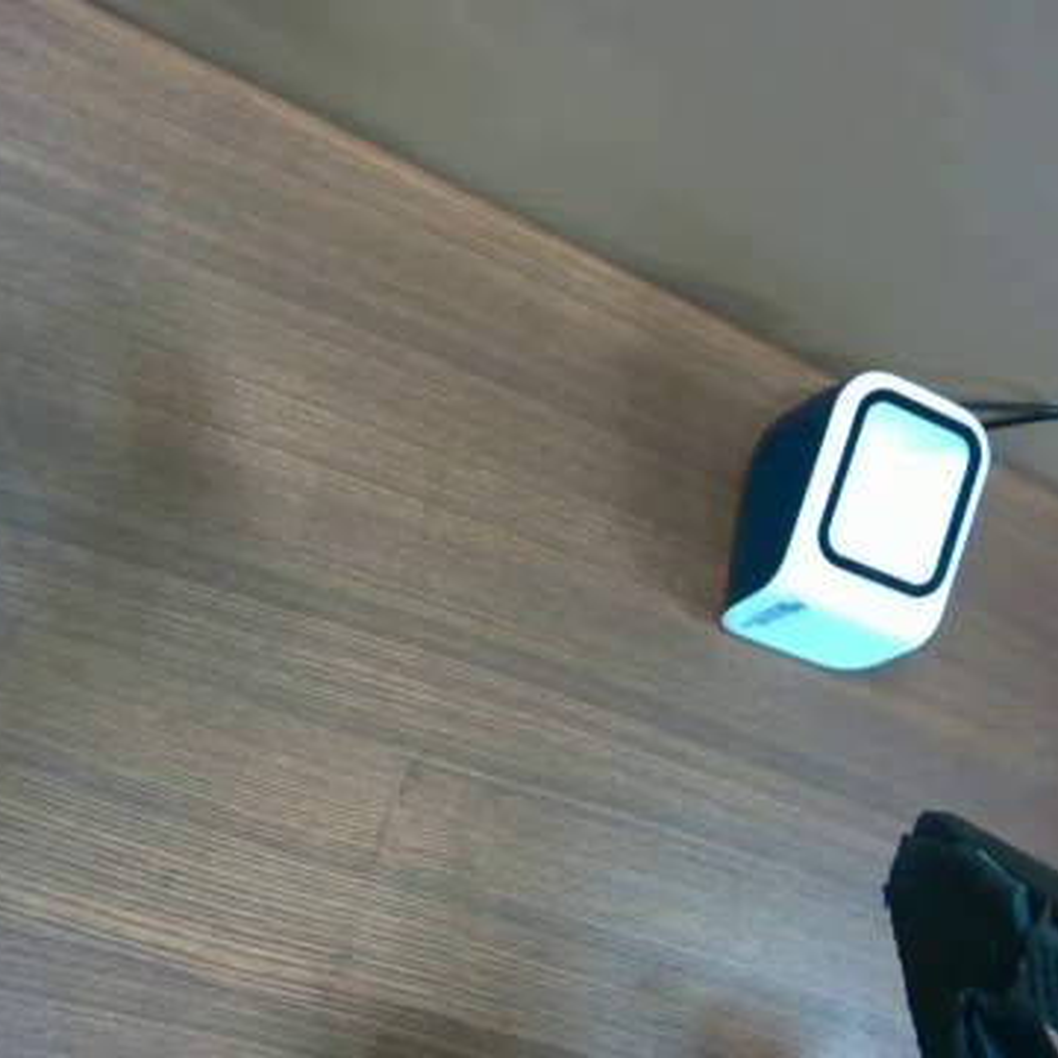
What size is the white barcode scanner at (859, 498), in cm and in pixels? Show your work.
Physical size ≈ 13.9 cm
Edges: (809, 658), (898, 378)
Size in the image = √((898 − 809)² + (658 − 378)²) = 294 px
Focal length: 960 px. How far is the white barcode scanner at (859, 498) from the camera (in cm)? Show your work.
Depth = focal length × physical size / size in the image = 960 × 13.9 / 294 = 45.4 cm
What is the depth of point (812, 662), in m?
0.48
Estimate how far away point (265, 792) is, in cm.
37.8
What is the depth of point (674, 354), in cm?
50.8
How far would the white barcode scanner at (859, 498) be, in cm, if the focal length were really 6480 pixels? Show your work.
Depth = focal length × physical size / size in the image = 6480 × 13.9 / 294 = 306.4 cm
